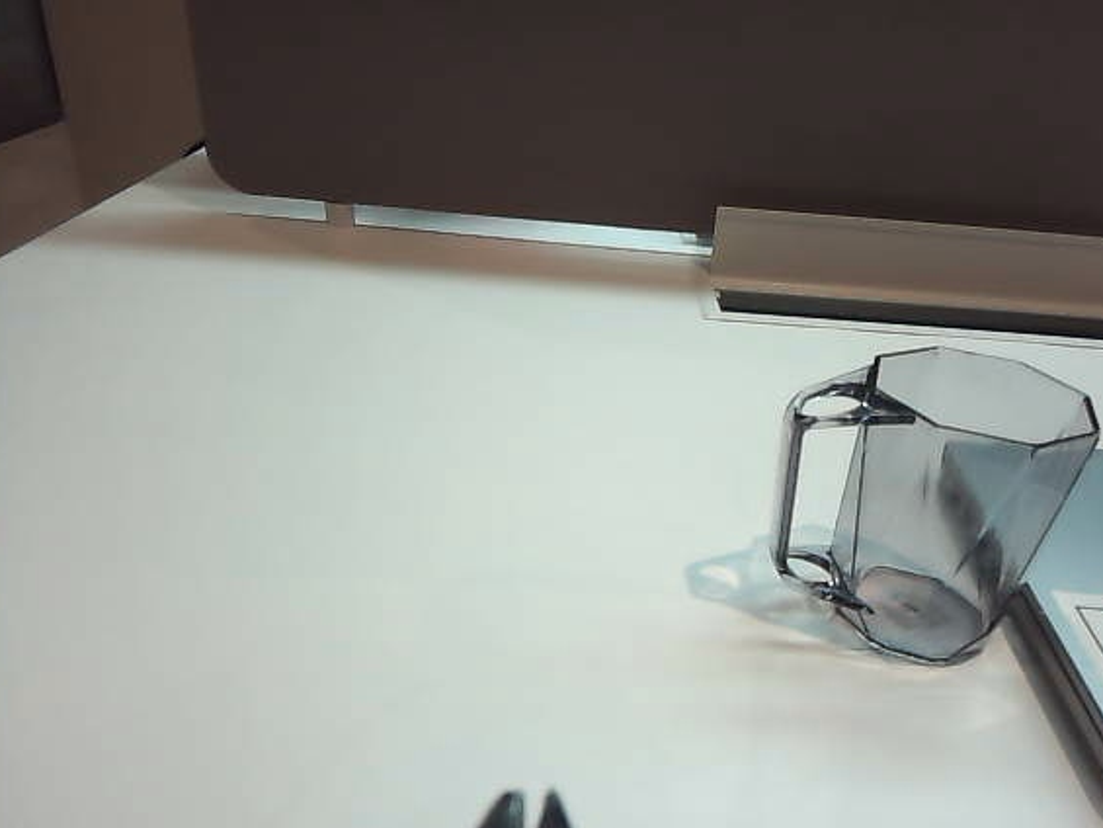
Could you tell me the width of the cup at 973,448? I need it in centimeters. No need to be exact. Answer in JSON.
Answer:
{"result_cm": 10}
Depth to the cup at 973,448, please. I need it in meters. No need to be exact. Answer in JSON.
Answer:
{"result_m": 0.29}
